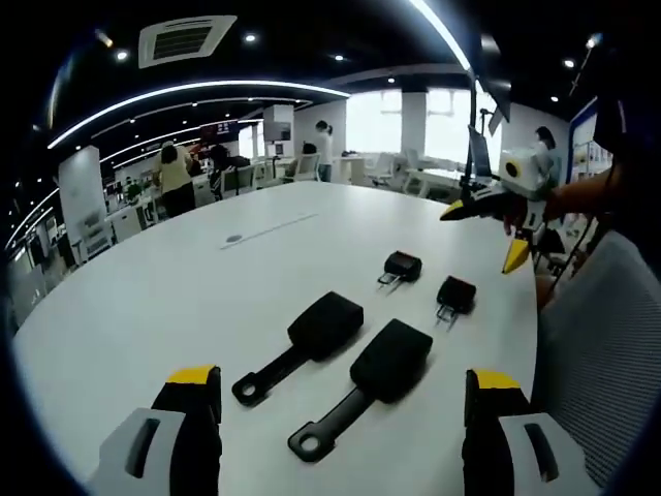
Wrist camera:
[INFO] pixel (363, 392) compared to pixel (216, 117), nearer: Pixel (363, 392)
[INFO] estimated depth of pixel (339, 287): 0.309 m
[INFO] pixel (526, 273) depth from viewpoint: 0.323 m
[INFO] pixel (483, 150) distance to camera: 0.804 m
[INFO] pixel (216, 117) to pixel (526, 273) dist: 7.266 m
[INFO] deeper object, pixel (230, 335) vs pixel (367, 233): Pixel (367, 233)
